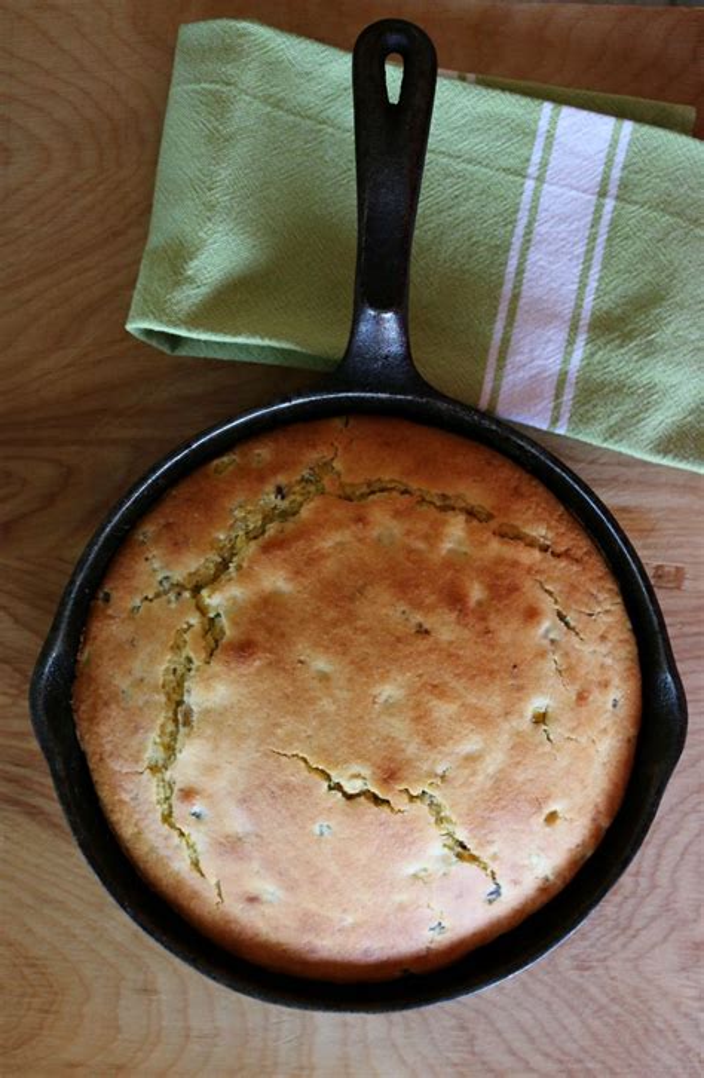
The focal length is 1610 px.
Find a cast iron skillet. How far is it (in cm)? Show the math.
Position in the image: (410, 398)
Endpoints: (351, 1007), (395, 27)
Apparent span = √((395 - 351)² + (1007 - 27)²) = 981 px
Physical span ≈ 39.5 cm
Distance = focal length × physical span / apparent span = 1610 × 39.5 / 981 = 64.8 cm
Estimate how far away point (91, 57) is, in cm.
74.0
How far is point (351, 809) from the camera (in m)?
0.628
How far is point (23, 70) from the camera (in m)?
0.742
